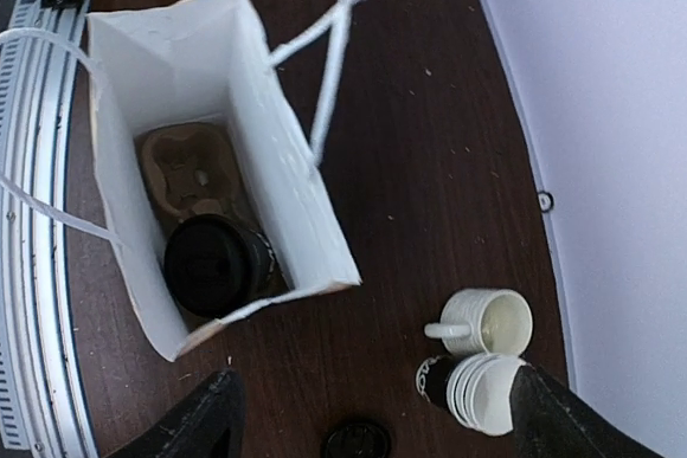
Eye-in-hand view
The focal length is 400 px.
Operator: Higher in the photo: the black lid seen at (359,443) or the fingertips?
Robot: The fingertips.
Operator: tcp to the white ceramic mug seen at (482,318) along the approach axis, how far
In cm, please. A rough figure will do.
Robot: 31 centimetres.
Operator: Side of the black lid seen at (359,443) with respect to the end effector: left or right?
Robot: Left.
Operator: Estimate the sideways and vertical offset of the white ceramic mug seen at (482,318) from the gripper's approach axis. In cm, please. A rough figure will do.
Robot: Right 14 centimetres and down 27 centimetres.
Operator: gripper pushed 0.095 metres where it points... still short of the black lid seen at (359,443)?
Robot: Yes.
